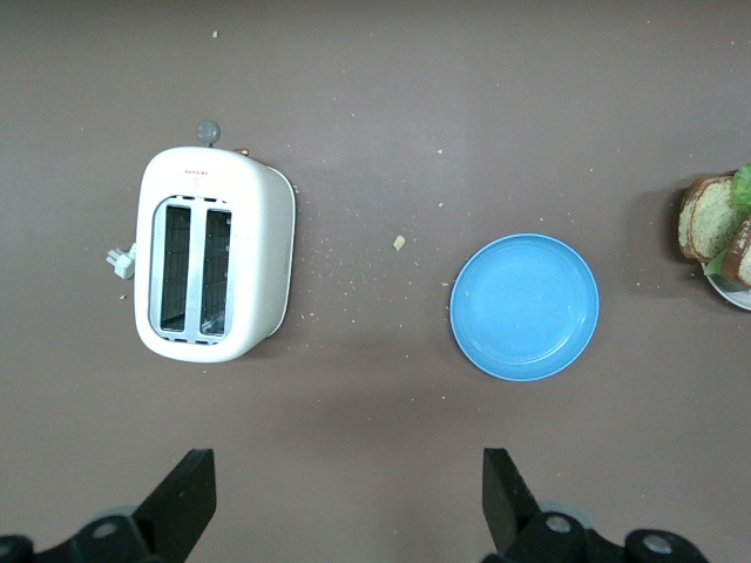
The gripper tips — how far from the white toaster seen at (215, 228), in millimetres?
roughly 373 millimetres
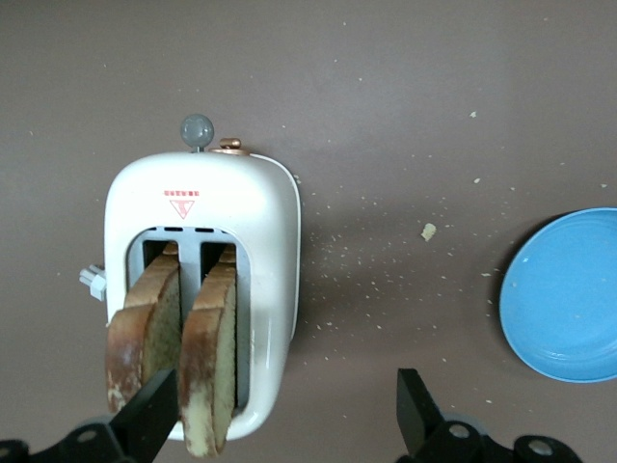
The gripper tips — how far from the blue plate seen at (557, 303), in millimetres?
roughly 384 millimetres
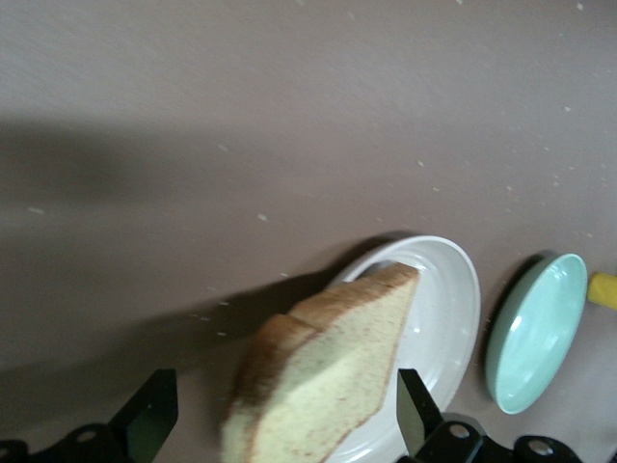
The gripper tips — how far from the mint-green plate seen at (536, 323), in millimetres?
roughly 423 millimetres
